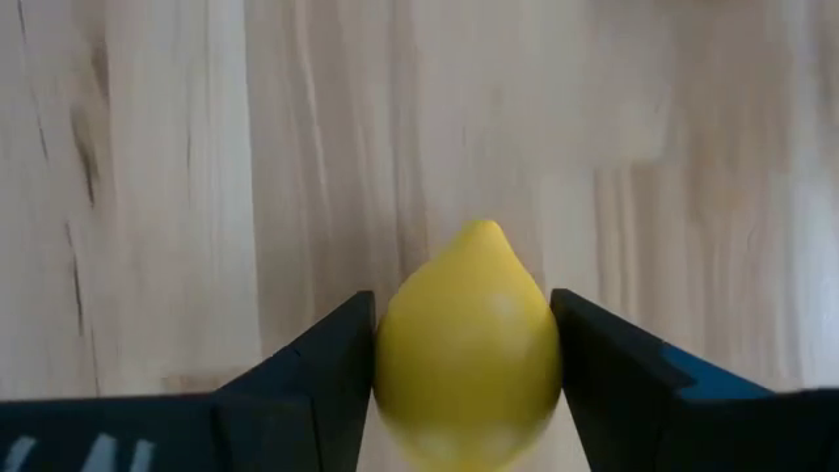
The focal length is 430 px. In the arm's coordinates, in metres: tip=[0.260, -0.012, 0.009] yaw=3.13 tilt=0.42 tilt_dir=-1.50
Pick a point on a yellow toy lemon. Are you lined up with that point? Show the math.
Yellow toy lemon: at (467, 334)
Spot straight below the gripper: (469, 309)
Gap right in the image ~ -0.002 m
Gap up in the image ~ -0.002 m
Image right, in the arm's axes = (cos(yaw), sin(yaw)) = (cos(3.13), sin(3.13)) = (-1.000, 0.012)
Image up, in the arm's axes = (-sin(yaw), cos(yaw)) = (-0.012, -1.000)
Move = gap right * image right + gap up * image up = -0.002 * (-1.000, 0.012) + (-0.002) * (-0.012, -1.000) = (0.002, 0.002) m
Goal = tip + move = (0.260, -0.012) + (0.002, 0.002) = (0.262, -0.010) m
Distance to move = sqrt(0.002**2 + 0.002**2) = 0.003 m
Lined up (within 0.02 m)? 0.003 < 0.02, so yes
